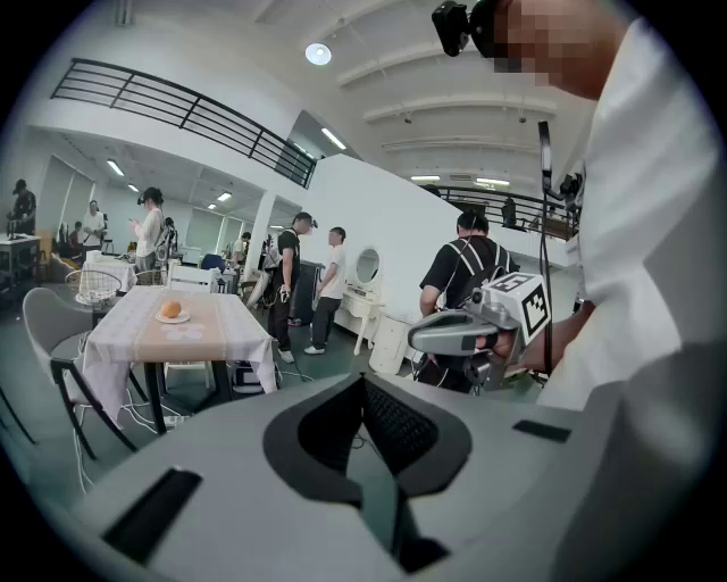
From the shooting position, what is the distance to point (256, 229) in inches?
125.64

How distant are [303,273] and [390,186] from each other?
212.5 centimetres

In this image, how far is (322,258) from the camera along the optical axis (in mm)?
3446

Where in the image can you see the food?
(172, 307)

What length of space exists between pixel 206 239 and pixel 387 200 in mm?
7614

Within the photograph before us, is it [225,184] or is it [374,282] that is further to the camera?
[225,184]

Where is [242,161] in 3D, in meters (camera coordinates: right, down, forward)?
(-2.392, -2.558, 2.513)

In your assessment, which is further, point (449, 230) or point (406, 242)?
point (406, 242)

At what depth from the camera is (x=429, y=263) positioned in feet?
7.785

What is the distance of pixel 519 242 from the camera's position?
257.8 cm

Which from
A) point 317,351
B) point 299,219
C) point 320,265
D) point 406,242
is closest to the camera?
point 299,219

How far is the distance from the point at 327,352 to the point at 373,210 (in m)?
2.454

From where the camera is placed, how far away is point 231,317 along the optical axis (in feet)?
2.419

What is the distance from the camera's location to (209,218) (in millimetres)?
5485

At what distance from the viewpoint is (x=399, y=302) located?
255.4 centimetres

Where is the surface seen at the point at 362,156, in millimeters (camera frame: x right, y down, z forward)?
(5, -4672, 5079)

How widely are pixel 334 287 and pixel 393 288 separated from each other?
0.937 meters

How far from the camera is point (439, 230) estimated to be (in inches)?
91.07
